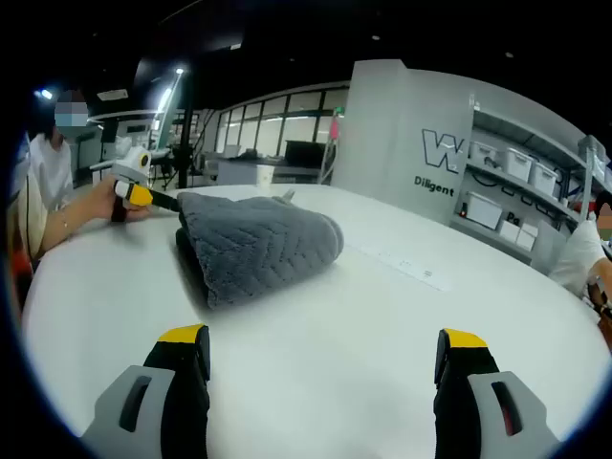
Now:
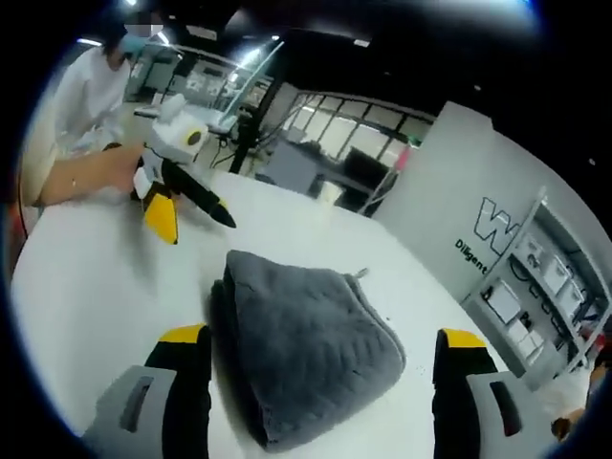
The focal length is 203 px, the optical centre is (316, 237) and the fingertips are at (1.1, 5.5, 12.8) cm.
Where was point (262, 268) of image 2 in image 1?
[200, 200]
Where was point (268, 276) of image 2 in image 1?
[205, 203]
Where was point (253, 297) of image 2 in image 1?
[197, 217]
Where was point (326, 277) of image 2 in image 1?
[255, 199]
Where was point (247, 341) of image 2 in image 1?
[197, 240]
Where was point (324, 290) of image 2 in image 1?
[254, 205]
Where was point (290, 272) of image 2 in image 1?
[224, 201]
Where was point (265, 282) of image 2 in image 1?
[204, 207]
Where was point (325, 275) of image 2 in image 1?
[254, 199]
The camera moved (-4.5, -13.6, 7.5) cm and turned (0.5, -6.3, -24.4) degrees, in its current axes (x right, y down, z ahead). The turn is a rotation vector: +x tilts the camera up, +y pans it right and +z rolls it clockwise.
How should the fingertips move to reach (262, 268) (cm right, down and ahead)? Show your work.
In image 1: (200, 200)
Lens distortion: too large to triangulate
Depth ~ 18.9 cm
Right of the camera ~ -5.2 cm
Down from the camera ~ 3.0 cm
Offset = (right, down, depth) - fingertips = (-5.2, 3.0, 18.9) - (1.1, 5.5, 12.8) = (-6.3, -2.5, 6.1) cm
Would the fingertips close on that exact spot? no
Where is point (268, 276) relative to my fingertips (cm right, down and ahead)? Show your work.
In image 1: (205, 203)
Lens distortion: too large to triangulate
Depth ~ 18.8 cm
Right of the camera ~ -4.6 cm
Down from the camera ~ 3.8 cm
Offset = (right, down, depth) - fingertips = (-4.6, 3.8, 18.8) - (1.1, 5.5, 12.8) = (-5.7, -1.7, 6.0) cm
Would the fingertips close on that exact spot? no
